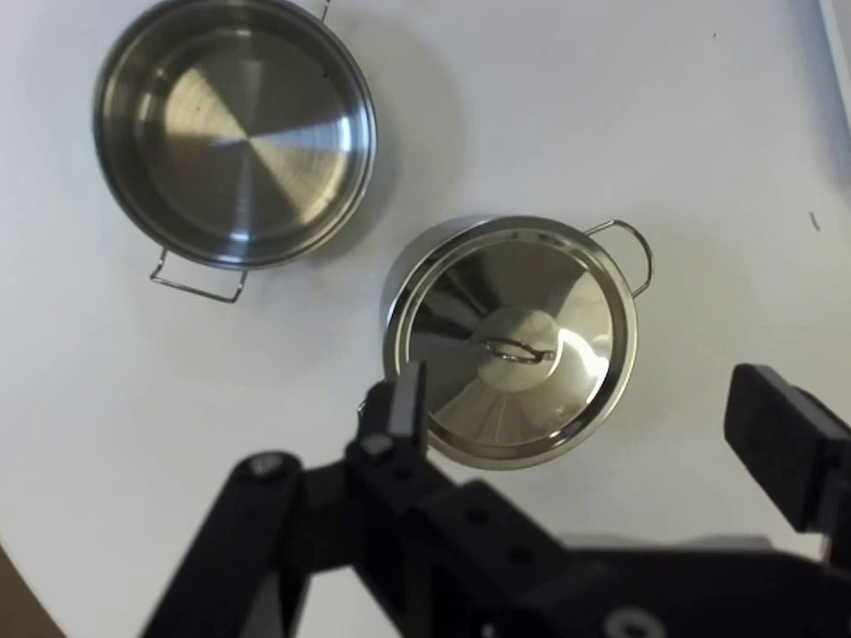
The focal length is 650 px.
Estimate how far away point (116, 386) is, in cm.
28.7
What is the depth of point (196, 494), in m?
0.304
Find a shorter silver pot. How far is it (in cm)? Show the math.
Pixel: (509, 308)
Edge pixels: (508, 469), (520, 216)
Span in pixels = √((520 - 508)² + (469 - 216)²) = 253 px
Physical span ≈ 9.5 cm
Depth = focal length × physical span / span in pixels = 650 × 9.5 / 253 = 24.4 cm
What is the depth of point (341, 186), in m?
0.263
